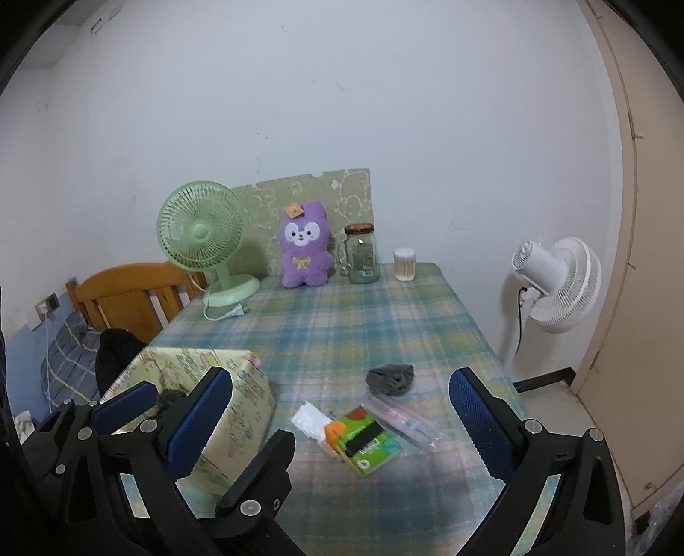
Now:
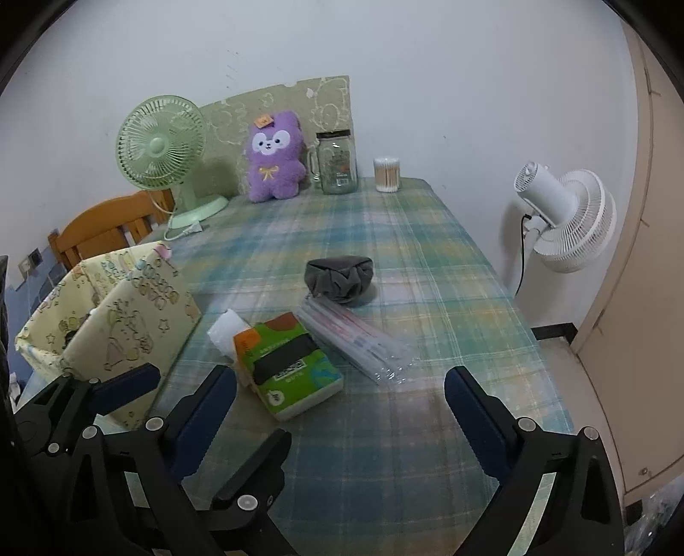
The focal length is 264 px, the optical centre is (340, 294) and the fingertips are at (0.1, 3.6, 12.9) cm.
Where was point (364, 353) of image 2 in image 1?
[412, 430]
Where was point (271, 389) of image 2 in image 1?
[359, 459]
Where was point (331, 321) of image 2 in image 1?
[388, 410]
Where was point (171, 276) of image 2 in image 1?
[260, 379]
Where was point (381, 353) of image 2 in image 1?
[423, 429]
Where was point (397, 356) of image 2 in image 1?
[433, 430]
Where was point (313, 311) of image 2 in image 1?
[375, 404]
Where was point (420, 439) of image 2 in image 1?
[451, 479]
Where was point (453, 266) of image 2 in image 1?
[465, 356]
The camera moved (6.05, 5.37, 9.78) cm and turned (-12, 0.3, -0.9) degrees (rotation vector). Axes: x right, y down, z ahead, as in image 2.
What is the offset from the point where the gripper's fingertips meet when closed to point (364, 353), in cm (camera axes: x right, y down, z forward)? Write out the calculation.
In image 1: (412, 430)
Lens distortion: too large to triangulate
Depth by eye ≈ 18.4 cm
Right of the camera = (x − centre x) × depth ÷ focal length = (364 − 340) × 18.4 ÷ 264 = 1.7 cm
Down from the camera = (y − centre y) × depth ÷ focal length = (353 − 294) × 18.4 ÷ 264 = 4.1 cm
Offset = (right, down, depth) − fingertips = (1.7, 4.1, 18.4) − (0.1, 3.6, 12.9) = (1.6, 0.5, 5.5) cm
Between the fingers? no
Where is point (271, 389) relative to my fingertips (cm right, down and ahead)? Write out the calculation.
In image 1: (359, 459)
Lens distortion: too large to triangulate
Depth by eye ≈ 15.7 cm
Right of the camera ≈ -4.4 cm
Down from the camera ≈ 6.0 cm
Offset = (right, down, depth) − fingertips = (-4.4, 6.0, 15.7) − (0.1, 3.6, 12.9) = (-4.5, 2.4, 2.8) cm
Between the fingers? no
